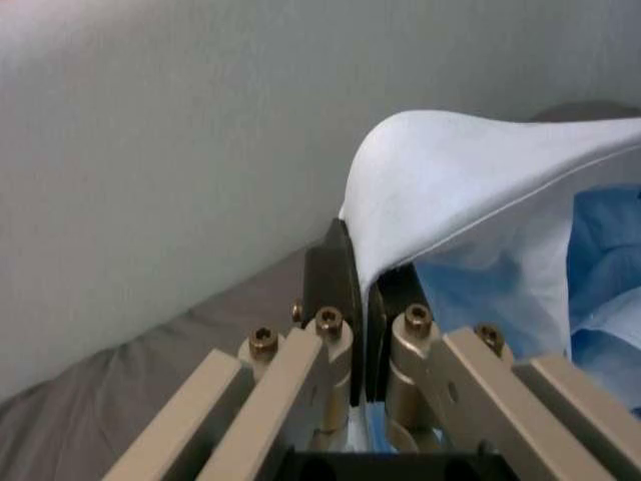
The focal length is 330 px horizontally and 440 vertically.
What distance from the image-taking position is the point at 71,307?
20.45 inches

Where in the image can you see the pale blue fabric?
(460, 180)

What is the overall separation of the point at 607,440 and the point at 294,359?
0.205ft

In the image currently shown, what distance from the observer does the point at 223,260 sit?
1.877 feet

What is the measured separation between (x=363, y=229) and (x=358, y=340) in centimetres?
3.7

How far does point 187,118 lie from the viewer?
45.7 centimetres

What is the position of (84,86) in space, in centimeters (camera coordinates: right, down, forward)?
(-29.2, -14.6, 40.4)

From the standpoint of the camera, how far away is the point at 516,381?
0.224 feet

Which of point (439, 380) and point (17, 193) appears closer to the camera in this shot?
point (439, 380)

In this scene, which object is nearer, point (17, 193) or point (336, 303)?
point (336, 303)

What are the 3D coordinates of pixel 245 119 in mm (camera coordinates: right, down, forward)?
(-106, -136, 482)

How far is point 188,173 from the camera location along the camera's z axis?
0.490m

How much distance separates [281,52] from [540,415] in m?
0.464

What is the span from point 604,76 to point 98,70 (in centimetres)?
88.5

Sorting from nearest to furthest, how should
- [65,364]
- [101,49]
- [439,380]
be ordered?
1. [439,380]
2. [101,49]
3. [65,364]

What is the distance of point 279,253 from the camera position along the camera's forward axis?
60.0 cm

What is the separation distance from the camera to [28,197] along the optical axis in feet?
1.424

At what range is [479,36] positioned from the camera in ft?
1.755
